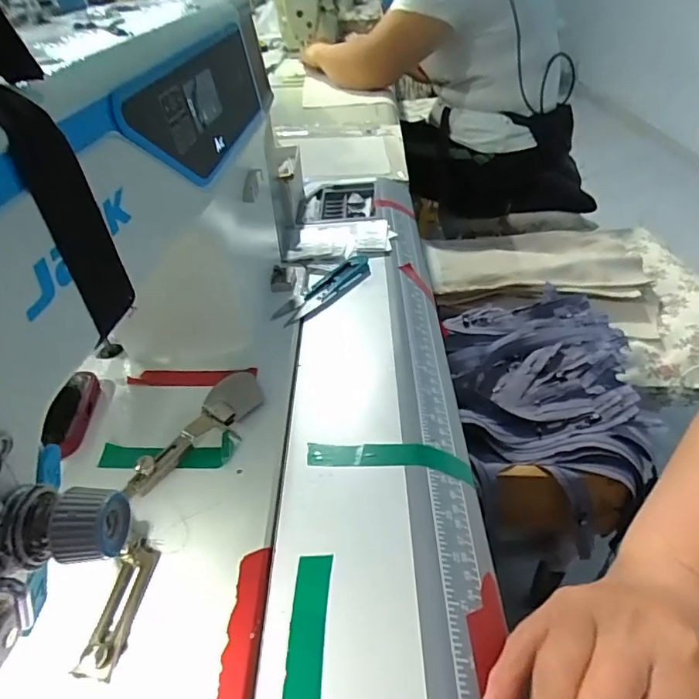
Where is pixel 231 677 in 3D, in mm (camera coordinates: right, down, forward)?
(-52, 144, 228)

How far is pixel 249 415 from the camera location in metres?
0.351

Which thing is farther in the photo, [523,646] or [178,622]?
[178,622]

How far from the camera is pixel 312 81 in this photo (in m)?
1.209

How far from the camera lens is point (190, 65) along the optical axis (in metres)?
0.290

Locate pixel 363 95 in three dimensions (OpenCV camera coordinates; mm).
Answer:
(27, -500, 1020)

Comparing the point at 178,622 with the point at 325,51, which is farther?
the point at 325,51

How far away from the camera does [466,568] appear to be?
10.59 inches

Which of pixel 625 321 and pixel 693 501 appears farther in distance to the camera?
pixel 625 321

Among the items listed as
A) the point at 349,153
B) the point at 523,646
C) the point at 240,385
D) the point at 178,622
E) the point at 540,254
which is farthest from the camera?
the point at 540,254

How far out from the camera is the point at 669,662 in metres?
0.197

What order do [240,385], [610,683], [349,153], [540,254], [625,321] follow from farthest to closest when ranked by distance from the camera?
[540,254]
[625,321]
[349,153]
[240,385]
[610,683]

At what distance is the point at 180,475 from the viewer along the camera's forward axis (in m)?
0.318

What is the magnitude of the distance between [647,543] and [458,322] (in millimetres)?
540

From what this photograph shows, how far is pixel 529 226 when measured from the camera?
1.348m

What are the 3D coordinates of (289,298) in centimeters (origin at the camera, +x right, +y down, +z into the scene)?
(-5.4, -4.6, 46.7)

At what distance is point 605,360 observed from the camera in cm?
70.4

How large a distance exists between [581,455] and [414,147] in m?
0.840

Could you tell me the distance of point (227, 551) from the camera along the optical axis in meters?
0.274

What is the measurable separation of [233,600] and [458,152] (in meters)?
1.194

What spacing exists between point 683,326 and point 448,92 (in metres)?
0.734

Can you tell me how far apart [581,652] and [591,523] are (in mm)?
443

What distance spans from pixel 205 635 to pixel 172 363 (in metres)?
0.221
